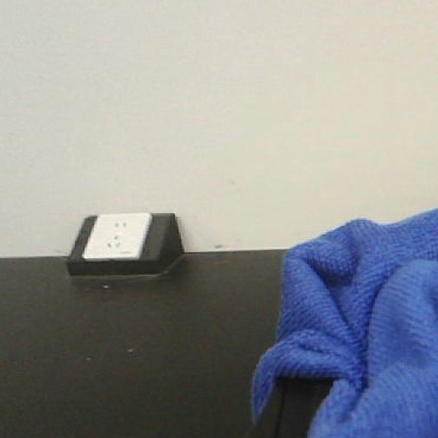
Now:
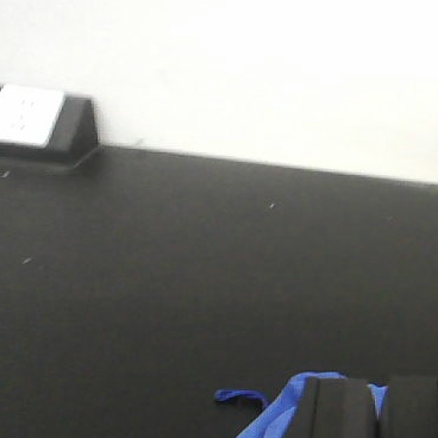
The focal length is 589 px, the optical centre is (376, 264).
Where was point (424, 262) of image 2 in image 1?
out of view
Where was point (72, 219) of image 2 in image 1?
[166, 314]
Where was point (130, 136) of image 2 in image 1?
[210, 242]
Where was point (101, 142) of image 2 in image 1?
[186, 250]
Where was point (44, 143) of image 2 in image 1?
[137, 255]
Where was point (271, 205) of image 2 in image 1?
hidden
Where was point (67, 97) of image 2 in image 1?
[153, 216]
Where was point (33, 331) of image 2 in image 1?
[141, 407]
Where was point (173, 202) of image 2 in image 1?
[253, 290]
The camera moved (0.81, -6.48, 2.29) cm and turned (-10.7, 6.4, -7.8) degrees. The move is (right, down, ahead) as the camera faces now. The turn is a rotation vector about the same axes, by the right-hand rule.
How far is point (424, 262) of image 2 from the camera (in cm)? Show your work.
Match in image 1: out of view, so can't triangulate
Depth: about 70.7 cm
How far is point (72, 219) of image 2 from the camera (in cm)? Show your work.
Match in image 1: (166, 314)
Lens distortion: small
Without the rotation = (166, 314) rotated by (10.7, -6.4, 7.8) degrees = (89, 168)
Shift in y = 168 - 219 = -51 px
Pixels from centre = 168 - 264 = -96 px
Depth = (focal length * move down - pixels from centre * move ahead) / shift = (589 * (-6.48) - (-96) * 2.29) / (-51) = (-3816.72 - (-219.84)) / (-51) = -3596.88 / (-51) = 70.5 cm
